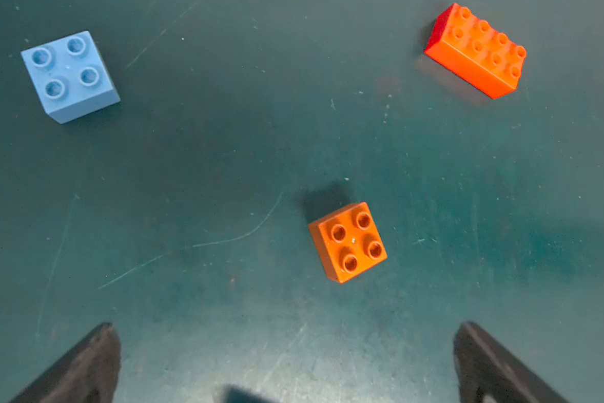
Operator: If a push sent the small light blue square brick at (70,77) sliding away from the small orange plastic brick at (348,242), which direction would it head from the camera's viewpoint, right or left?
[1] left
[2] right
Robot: [1]
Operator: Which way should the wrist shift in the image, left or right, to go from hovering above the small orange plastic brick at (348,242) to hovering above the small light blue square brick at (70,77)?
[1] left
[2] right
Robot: [1]
